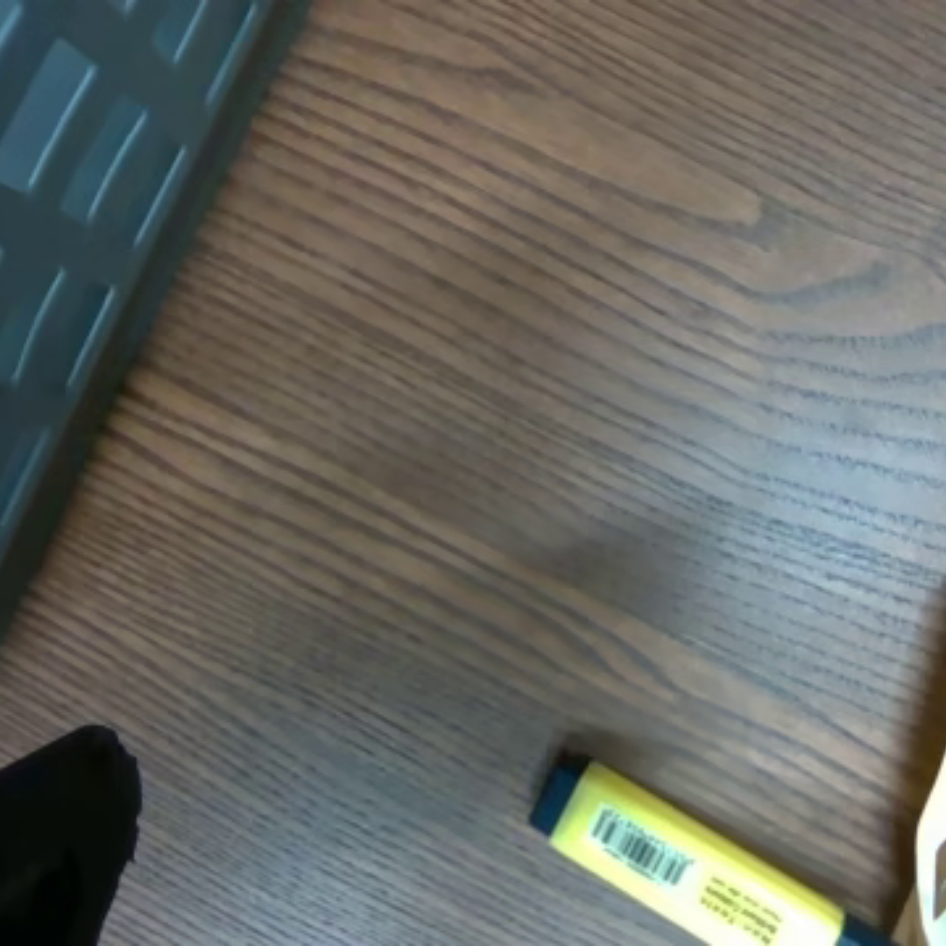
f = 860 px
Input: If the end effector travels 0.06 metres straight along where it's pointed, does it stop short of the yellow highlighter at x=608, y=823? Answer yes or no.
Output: Yes.
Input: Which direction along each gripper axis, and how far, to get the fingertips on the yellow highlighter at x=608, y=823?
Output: 0.005 metres right, 0.110 metres down, 0.091 metres forward.
